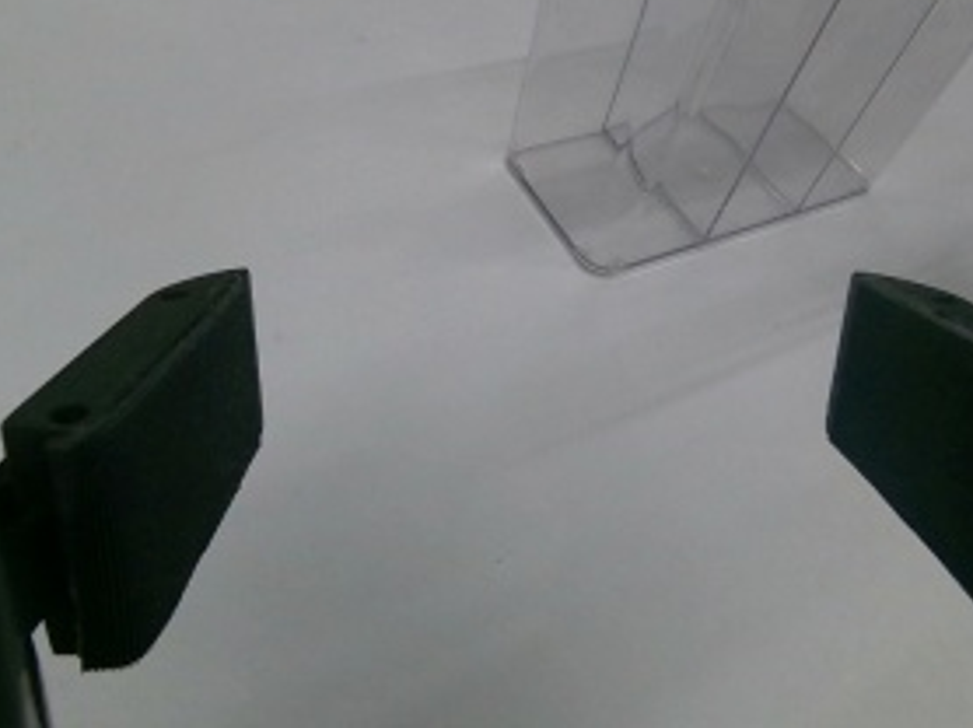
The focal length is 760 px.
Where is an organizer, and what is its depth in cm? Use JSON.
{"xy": [768, 19], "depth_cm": 16.8}
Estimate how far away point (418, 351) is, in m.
0.197
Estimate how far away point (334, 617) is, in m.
0.153
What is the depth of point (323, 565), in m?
0.159
